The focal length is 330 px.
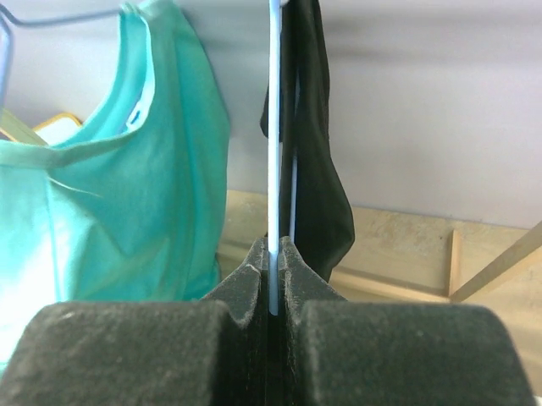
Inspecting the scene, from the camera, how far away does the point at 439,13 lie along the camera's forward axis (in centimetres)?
32.3

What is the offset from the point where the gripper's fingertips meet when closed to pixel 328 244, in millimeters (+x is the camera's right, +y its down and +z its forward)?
(33, 7, 55)

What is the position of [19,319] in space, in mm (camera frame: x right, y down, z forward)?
(-160, 69, 203)

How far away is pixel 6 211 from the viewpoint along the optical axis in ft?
0.657

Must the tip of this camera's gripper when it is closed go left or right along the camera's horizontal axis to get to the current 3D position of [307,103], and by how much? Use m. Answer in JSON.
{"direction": "right", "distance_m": 0.019}

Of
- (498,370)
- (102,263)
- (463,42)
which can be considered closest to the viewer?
(498,370)

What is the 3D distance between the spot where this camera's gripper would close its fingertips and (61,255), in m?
0.155

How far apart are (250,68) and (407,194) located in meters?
0.346

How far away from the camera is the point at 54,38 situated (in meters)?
0.485

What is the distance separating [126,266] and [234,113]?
31.4 cm

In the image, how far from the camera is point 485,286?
0.391 metres

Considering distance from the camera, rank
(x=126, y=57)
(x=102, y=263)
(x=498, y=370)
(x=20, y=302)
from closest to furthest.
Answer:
(x=498, y=370)
(x=20, y=302)
(x=102, y=263)
(x=126, y=57)

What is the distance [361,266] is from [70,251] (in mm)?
486

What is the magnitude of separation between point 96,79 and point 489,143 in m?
0.604

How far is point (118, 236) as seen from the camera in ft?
0.910

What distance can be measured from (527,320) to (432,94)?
0.395m

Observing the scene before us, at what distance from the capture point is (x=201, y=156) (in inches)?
18.31

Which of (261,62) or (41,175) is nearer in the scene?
(41,175)

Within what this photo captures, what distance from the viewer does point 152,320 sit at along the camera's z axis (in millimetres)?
33

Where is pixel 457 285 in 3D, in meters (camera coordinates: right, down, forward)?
(0.296, 0.128, 0.539)

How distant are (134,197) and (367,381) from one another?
307 millimetres

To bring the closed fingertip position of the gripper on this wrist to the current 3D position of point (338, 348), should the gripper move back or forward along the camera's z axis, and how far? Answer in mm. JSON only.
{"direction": "back", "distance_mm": 118}

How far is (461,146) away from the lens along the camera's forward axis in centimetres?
46.3

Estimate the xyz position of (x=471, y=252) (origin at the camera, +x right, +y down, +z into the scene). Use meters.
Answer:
(0.343, 0.079, 0.580)

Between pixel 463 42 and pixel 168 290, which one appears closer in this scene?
pixel 463 42

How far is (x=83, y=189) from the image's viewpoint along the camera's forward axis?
24.3 cm

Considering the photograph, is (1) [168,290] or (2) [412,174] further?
(2) [412,174]
